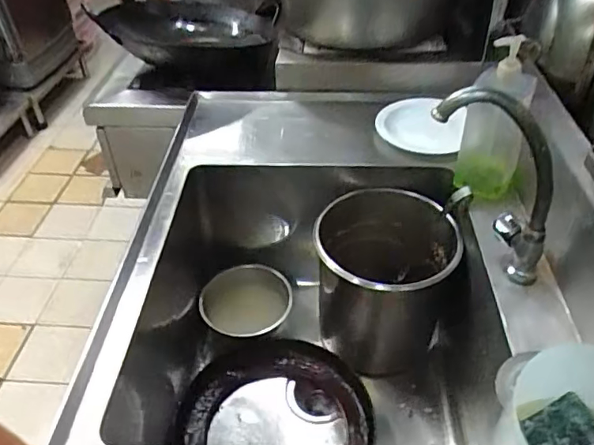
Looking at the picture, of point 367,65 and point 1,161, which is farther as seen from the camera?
point 1,161

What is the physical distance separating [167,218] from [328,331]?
0.395 m

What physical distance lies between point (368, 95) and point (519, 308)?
58.7 centimetres

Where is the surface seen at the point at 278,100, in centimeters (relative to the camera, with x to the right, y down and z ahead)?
(-4.0, -26.5, 113.8)

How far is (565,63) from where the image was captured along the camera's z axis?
30.80 inches

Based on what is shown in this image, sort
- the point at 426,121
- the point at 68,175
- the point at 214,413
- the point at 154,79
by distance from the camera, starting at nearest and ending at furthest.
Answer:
the point at 214,413, the point at 426,121, the point at 154,79, the point at 68,175

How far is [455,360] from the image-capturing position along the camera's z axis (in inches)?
35.30

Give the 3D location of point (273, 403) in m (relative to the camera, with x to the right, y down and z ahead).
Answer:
(-0.042, 0.324, 0.936)

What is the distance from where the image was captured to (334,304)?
1.002m

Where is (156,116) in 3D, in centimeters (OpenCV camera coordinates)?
(-32.1, -24.2, 119.3)

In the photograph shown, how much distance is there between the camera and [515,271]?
70.5 cm

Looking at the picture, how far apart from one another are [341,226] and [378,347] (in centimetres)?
23.3

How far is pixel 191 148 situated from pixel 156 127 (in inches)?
11.53

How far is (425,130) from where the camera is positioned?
3.402ft

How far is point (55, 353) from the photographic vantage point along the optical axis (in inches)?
70.43

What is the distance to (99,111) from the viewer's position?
3.924 feet

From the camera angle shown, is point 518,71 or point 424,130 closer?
point 518,71

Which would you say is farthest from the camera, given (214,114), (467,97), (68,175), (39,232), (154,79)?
(68,175)

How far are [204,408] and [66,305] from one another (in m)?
1.292

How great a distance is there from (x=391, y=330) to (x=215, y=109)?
1.942 ft

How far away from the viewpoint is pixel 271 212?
1029mm

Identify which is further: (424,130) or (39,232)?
(39,232)

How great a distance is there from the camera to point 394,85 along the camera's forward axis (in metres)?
1.109
